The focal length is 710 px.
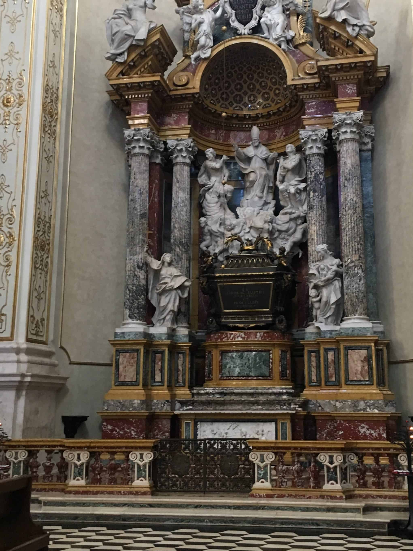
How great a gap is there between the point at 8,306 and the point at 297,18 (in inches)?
284

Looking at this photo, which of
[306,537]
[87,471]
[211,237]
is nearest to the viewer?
[306,537]

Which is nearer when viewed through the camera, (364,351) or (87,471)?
(87,471)

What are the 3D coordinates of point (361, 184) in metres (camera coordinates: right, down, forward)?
(2.56, -1.50, 11.64)

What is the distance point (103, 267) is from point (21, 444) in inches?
181

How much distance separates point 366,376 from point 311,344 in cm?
108

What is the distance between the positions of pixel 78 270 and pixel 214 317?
247 cm

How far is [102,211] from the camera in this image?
42.2ft

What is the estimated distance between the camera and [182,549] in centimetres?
638

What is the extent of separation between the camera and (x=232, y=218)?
12546mm

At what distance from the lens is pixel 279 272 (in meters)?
11.7

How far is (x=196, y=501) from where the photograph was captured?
7841mm

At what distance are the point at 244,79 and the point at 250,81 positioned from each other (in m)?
0.11

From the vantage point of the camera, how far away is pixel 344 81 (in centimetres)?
1175

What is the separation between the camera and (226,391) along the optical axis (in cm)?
1127

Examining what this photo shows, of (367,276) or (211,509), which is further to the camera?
(367,276)

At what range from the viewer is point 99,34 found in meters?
13.4

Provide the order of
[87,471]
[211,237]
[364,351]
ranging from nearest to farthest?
[87,471]
[364,351]
[211,237]

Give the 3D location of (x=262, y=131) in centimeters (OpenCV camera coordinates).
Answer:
(108, -276, 1350)

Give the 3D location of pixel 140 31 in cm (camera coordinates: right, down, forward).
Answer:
(-115, -424, 1228)

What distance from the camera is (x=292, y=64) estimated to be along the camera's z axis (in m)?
12.3

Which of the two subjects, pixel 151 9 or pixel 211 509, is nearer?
pixel 211 509

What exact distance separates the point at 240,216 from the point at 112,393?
373 centimetres
